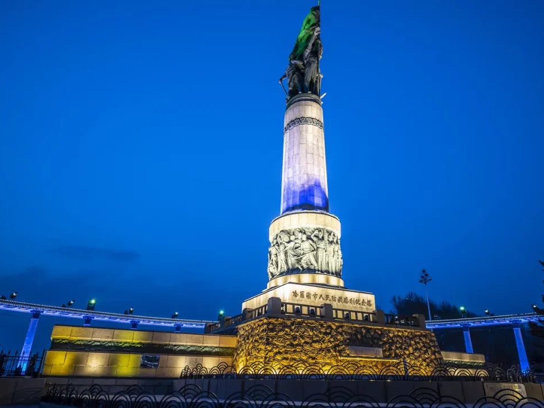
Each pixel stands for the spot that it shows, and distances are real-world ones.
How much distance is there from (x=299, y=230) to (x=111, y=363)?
9.27 m

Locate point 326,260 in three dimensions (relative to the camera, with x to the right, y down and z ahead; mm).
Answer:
(2509, 2572, 17456)

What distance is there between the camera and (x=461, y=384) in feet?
31.6

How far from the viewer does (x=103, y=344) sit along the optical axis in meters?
13.5

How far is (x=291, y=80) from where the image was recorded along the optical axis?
75.9 ft

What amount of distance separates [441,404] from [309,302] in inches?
305

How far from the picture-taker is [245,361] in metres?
13.8

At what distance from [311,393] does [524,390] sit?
620 centimetres

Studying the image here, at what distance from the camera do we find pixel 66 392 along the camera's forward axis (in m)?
8.76

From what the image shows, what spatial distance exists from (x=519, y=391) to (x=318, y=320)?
21.3 ft

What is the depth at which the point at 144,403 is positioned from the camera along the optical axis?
6638mm

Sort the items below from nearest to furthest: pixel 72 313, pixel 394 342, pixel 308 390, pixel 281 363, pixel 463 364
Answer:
pixel 308 390
pixel 281 363
pixel 394 342
pixel 463 364
pixel 72 313

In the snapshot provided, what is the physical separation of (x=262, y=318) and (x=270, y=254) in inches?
212

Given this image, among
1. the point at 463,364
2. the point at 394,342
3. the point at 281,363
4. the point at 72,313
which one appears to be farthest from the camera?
the point at 72,313

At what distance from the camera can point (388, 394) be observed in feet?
30.8

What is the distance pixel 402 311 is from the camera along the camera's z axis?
53801 millimetres

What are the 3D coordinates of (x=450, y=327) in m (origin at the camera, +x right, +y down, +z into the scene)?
(17.80, 12.30, 37.48)

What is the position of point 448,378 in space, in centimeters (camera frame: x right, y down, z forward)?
(487, 480, 1035)

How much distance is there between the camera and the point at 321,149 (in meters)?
20.7

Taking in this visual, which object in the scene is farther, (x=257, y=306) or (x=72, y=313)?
(x=72, y=313)

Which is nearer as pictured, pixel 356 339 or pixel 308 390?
pixel 308 390

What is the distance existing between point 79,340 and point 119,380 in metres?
2.14

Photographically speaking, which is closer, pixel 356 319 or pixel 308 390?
pixel 308 390
